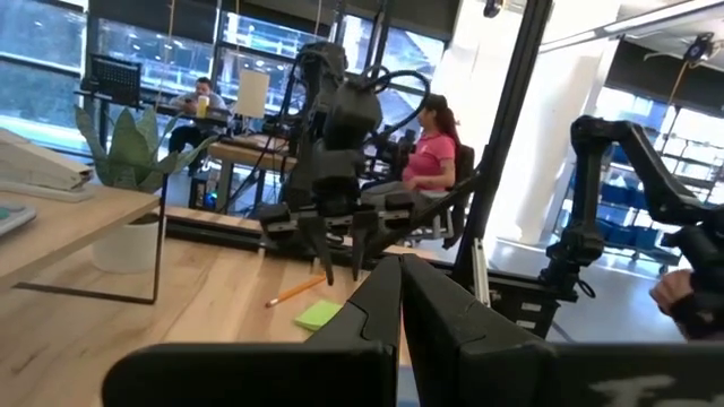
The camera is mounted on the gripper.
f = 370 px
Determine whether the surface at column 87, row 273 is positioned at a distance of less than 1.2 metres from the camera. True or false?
True
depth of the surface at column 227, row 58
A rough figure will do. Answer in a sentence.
As far as I can tell, the surface at column 227, row 58 is 3.6 metres from the camera.
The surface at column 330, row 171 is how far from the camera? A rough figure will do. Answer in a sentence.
The scene depth at the surface at column 330, row 171 is 0.4 metres.
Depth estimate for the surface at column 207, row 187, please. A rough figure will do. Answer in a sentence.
The distance from the camera to the surface at column 207, row 187 comes out to 2.4 metres.
